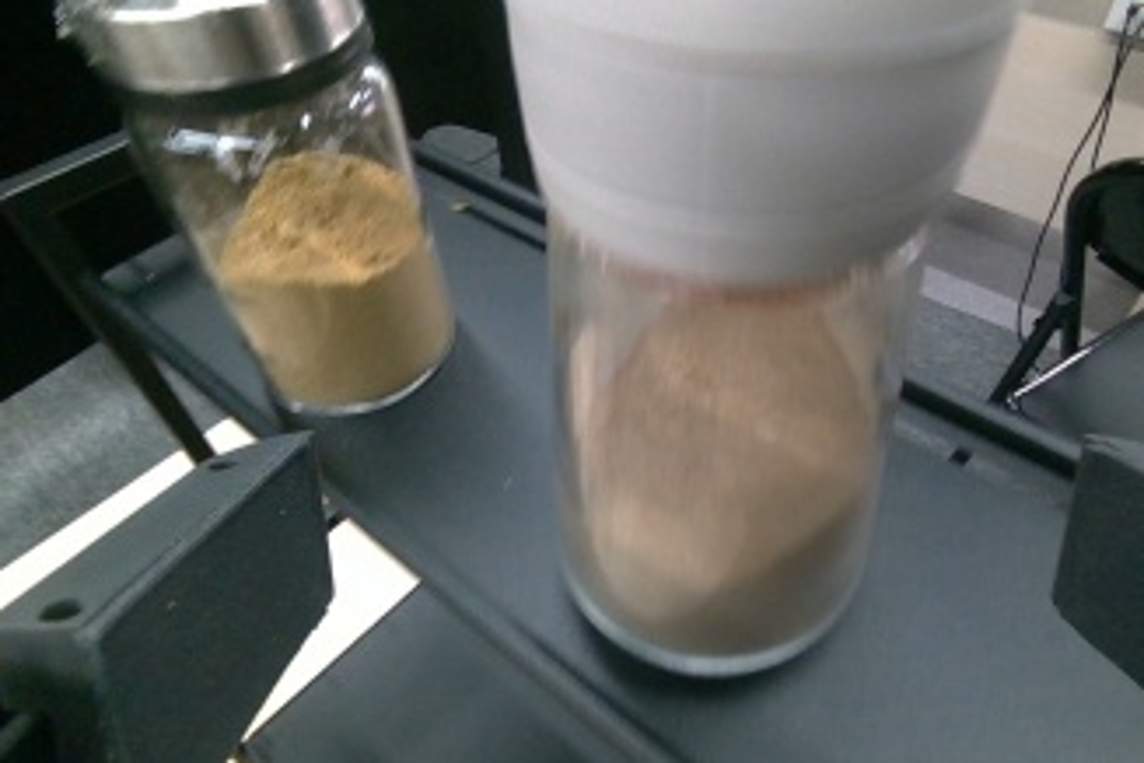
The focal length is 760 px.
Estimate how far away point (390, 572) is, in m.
0.54
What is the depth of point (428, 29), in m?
1.40
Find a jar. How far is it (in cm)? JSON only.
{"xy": [243, 71], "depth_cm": 15.7}
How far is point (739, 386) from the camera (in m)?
0.12
